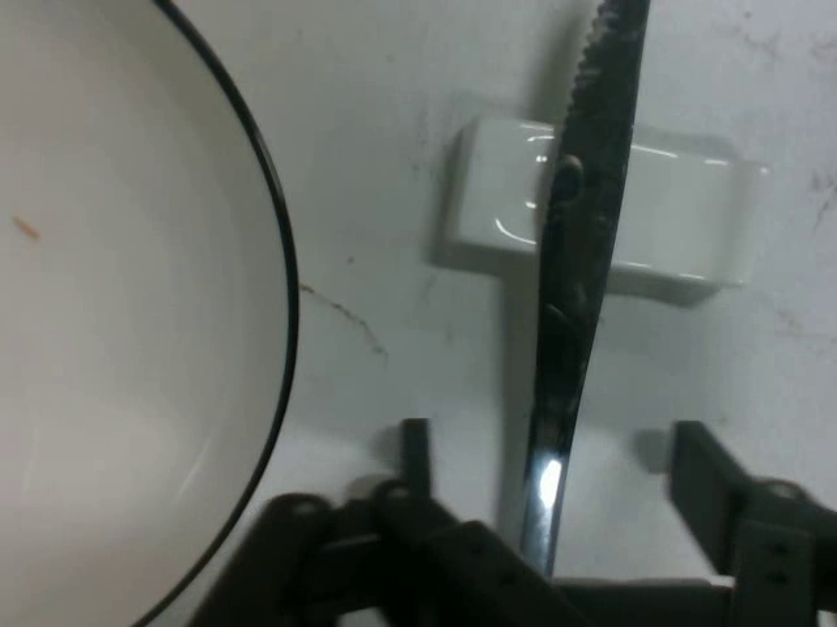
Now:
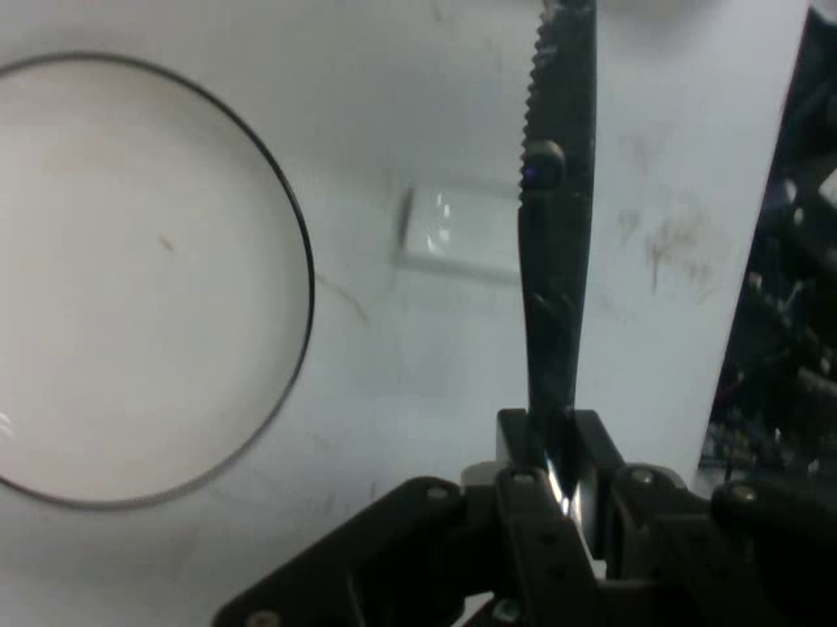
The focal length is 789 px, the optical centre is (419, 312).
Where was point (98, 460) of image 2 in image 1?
out of view
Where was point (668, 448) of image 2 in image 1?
out of view
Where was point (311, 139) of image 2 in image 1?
[289, 36]
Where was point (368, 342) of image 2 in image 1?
[390, 398]
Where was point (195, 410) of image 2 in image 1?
[80, 527]
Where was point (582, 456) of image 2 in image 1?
on the gripper
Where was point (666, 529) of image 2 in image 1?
on the gripper
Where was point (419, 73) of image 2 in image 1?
out of view
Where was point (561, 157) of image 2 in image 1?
moved
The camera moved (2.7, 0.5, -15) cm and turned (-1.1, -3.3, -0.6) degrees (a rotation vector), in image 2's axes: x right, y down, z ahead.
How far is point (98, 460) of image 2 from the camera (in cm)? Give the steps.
Match in image 1: out of view, so can't triangulate
Estimated depth: about 35.3 cm
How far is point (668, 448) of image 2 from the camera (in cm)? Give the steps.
Match in image 1: out of view, so can't triangulate
Estimated depth: about 35.9 cm
